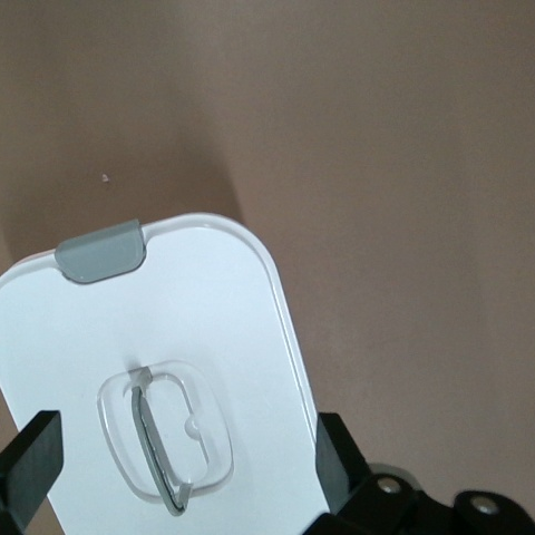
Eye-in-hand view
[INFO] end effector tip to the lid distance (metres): 0.168
